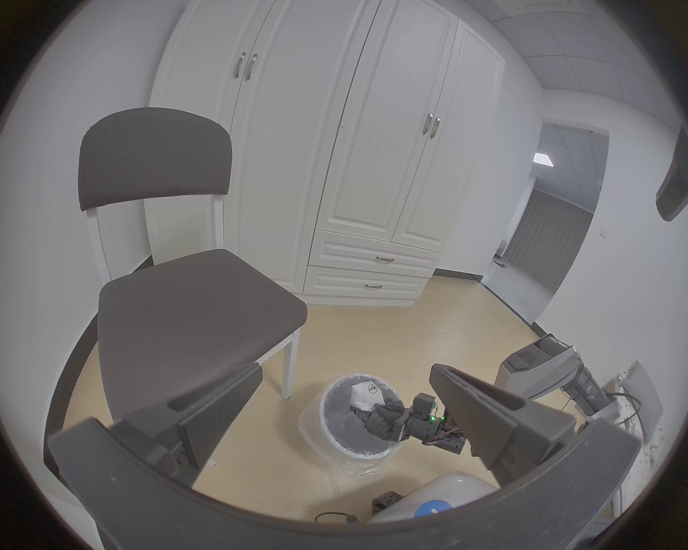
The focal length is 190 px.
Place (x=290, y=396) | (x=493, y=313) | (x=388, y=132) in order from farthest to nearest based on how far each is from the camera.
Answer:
(x=493, y=313)
(x=388, y=132)
(x=290, y=396)

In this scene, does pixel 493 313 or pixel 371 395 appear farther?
pixel 493 313

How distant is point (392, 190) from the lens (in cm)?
79.8

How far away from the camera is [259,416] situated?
48.7cm

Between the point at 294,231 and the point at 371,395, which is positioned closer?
the point at 371,395

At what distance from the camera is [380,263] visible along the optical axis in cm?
100.1

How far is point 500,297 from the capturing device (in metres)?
2.014

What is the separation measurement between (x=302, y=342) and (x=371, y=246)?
0.574 metres

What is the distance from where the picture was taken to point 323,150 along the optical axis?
25.22 inches

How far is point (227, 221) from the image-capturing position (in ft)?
2.263

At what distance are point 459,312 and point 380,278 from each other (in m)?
0.893

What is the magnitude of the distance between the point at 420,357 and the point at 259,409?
79.8 centimetres

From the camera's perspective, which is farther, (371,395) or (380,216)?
(380,216)

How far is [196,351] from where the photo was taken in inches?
8.69

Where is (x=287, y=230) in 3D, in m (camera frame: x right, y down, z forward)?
(-0.245, -0.203, 0.784)

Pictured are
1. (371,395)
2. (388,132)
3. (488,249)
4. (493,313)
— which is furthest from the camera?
(488,249)

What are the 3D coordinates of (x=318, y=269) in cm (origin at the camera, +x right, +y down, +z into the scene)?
(-12.5, -3.2, 93.5)

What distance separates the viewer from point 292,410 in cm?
54.3

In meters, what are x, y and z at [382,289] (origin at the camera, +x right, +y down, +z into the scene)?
(0.237, 0.081, 1.121)

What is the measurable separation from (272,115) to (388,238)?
753mm

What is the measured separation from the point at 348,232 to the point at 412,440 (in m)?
0.911

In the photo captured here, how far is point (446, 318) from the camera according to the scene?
1.287 meters

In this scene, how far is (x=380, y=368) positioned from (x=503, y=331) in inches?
54.64
